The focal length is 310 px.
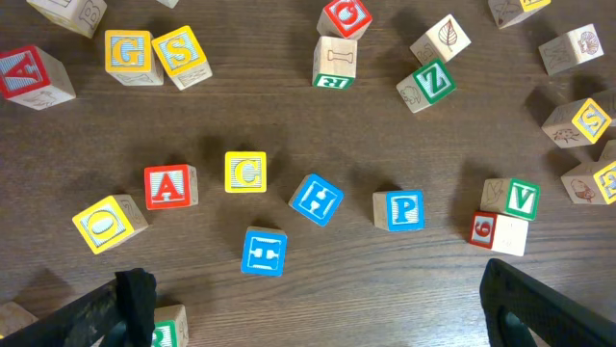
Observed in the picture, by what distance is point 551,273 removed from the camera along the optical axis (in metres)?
0.30

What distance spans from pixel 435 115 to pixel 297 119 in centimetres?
12.8

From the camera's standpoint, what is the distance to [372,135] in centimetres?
27.8

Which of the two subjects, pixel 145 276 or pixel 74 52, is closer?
pixel 145 276

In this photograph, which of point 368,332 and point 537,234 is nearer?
point 368,332

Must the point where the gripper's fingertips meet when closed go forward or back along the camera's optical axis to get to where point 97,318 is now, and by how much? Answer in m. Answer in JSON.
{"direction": "back", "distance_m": 0.027}

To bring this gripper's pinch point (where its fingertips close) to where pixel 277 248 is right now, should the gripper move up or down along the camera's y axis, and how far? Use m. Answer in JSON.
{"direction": "down", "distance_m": 0.021}

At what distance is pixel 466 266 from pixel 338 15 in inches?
9.65

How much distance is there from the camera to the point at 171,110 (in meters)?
0.25

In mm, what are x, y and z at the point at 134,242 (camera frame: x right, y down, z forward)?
(-137, 54, 244)

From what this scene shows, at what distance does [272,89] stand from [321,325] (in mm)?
204

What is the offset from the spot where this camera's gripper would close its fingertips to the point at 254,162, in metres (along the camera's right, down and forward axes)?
(-0.039, -0.042, 0.136)

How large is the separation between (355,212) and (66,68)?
0.26 meters

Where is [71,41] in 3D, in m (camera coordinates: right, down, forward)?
(-0.187, -0.105, 0.245)

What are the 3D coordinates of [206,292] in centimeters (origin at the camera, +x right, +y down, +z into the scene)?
(-8.2, 9.5, 25.0)

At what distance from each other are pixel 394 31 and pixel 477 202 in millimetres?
177

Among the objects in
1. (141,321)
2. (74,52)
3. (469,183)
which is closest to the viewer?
(141,321)

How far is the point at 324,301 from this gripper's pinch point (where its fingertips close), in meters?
0.18

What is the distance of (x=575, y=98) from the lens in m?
0.31

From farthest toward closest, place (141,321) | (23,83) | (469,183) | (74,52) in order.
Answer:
(469,183), (74,52), (23,83), (141,321)

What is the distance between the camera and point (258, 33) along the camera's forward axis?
268mm

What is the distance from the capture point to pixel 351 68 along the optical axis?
246 millimetres

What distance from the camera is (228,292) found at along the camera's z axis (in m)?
0.25

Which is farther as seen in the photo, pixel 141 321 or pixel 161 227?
pixel 161 227

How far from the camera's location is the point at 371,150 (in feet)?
0.91

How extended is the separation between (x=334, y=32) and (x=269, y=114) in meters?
0.09

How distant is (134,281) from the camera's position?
82 mm
